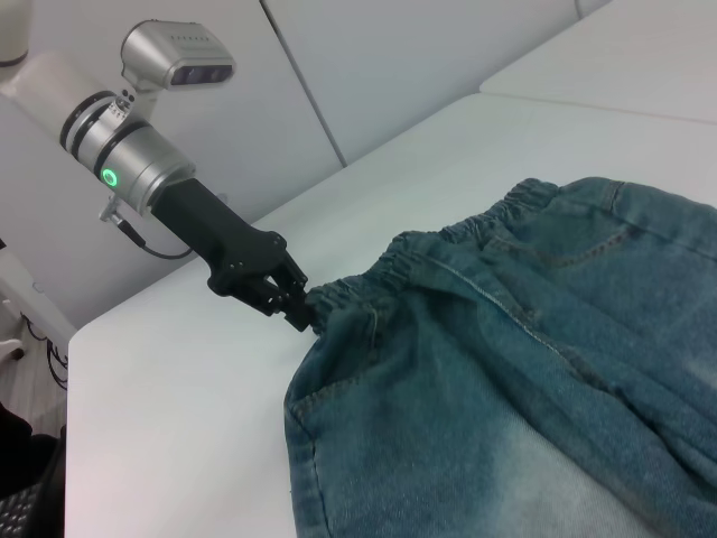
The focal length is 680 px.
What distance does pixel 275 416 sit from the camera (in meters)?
0.491

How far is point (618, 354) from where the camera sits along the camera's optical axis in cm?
38.2

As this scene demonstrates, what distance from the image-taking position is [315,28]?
0.808 m

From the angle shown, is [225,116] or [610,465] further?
[225,116]

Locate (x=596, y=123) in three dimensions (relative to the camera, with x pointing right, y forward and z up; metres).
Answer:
(0.222, 0.657, 0.141)

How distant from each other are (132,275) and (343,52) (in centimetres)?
37.5

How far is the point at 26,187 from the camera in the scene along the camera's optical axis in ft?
2.428

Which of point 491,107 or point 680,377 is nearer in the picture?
point 680,377

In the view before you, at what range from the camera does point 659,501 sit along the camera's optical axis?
301 millimetres

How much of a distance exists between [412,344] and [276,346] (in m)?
0.143

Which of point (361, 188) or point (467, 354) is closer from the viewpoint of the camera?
point (467, 354)

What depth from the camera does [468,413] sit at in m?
0.401

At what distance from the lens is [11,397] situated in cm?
237.5

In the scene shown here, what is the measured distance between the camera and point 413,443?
0.401 meters

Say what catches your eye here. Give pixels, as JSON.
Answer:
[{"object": "waistband", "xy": [370, 274]}]

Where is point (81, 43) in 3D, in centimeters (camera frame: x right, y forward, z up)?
(-29.1, 70.1, 23.3)

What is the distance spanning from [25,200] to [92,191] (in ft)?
0.225

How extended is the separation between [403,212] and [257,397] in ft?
0.852
